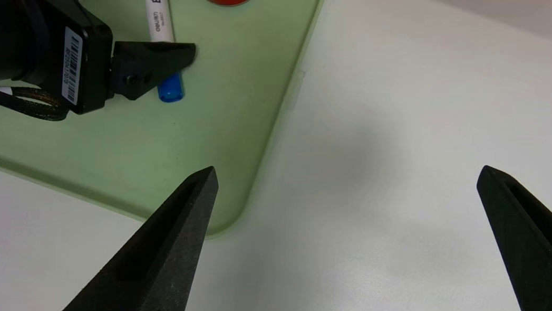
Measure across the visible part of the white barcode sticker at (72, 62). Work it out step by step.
Actual size ≈ 3.9 cm
Opposite edges: (70, 101), (74, 32)
Size in pixels = √((74 - 70)² + (101 - 32)²) = 69 px
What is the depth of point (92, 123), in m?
0.248
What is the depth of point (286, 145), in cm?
24.9
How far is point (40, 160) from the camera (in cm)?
24.6
